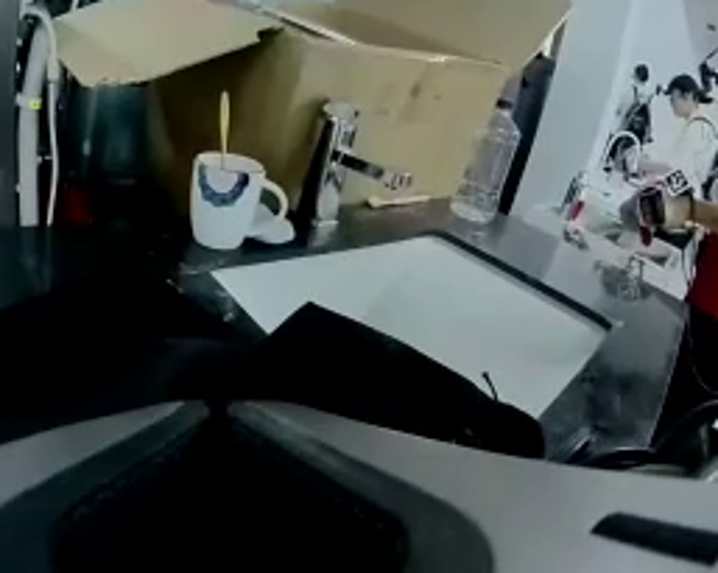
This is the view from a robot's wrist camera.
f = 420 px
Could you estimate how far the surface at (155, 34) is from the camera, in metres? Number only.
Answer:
0.418
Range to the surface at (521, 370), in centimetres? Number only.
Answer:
42.6
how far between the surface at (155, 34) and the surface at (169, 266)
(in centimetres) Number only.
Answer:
30.2
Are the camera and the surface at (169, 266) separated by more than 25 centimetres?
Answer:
Yes.
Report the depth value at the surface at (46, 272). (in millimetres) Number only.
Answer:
311
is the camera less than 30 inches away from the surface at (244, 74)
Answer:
Yes.
